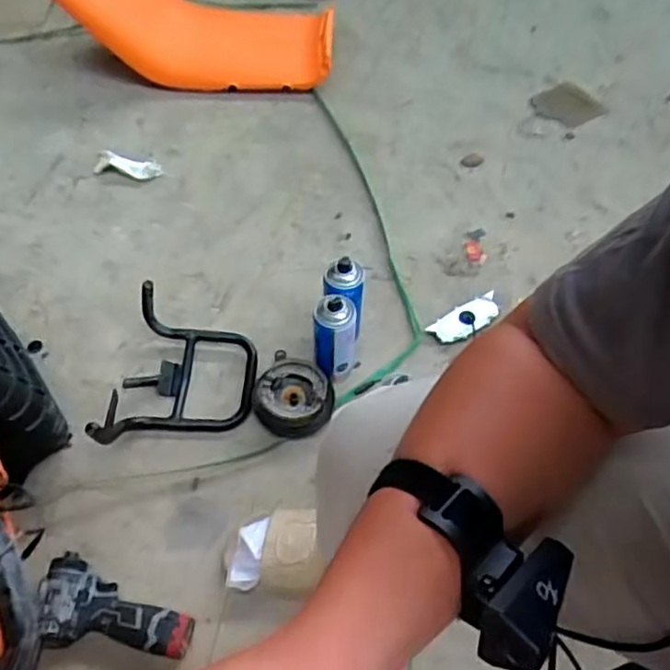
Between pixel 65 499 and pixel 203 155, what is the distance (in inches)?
26.32

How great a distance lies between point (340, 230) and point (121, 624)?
2.411 ft

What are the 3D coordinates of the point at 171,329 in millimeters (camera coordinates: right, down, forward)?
(-266, -8, 1076)

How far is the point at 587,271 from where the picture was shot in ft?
1.237

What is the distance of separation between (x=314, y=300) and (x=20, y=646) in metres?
0.715

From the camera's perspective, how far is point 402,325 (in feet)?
3.724

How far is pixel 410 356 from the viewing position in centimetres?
109.9

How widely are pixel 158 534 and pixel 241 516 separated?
117mm

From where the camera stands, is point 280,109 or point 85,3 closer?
point 85,3

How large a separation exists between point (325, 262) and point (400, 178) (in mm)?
253

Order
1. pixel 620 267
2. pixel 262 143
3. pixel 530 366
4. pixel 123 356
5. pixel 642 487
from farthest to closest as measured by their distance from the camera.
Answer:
pixel 262 143, pixel 123 356, pixel 642 487, pixel 530 366, pixel 620 267

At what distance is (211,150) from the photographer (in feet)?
4.127

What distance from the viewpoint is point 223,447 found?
3.250 ft

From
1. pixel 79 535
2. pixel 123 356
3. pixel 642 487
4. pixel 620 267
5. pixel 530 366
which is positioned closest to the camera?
pixel 620 267

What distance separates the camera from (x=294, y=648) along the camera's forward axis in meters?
0.267

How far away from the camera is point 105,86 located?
129.7cm

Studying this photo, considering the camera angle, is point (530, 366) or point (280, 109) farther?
point (280, 109)

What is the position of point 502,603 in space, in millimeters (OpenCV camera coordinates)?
(79, 127, 313)

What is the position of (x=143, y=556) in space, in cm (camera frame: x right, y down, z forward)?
(-26.4, 30.4, 90.9)

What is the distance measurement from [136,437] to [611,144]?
1.135m

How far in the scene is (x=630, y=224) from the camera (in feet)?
1.193

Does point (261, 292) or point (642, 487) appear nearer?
point (642, 487)

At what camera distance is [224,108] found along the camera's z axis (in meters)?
1.332
